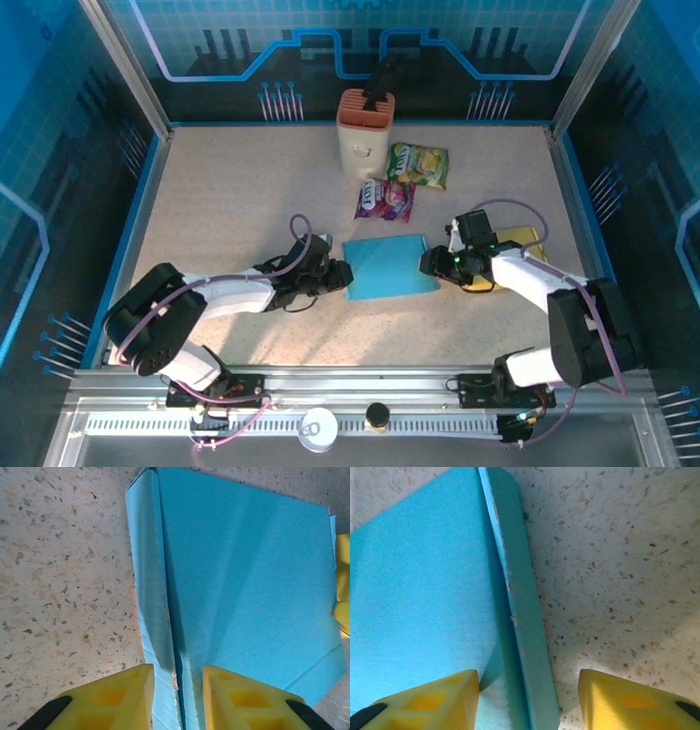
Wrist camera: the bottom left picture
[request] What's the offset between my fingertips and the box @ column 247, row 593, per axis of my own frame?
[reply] right: 38 mm / up: 22 mm / forward: 39 mm
